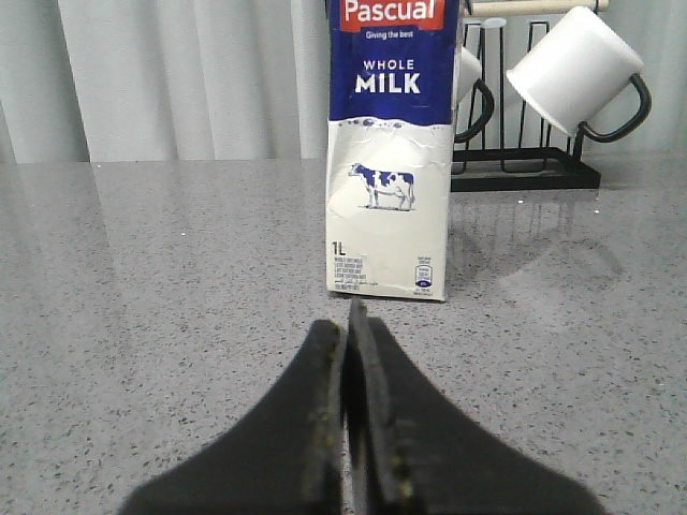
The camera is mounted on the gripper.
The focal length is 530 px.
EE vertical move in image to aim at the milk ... up
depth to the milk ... 29.7 cm
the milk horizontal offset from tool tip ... right: 2.9 cm
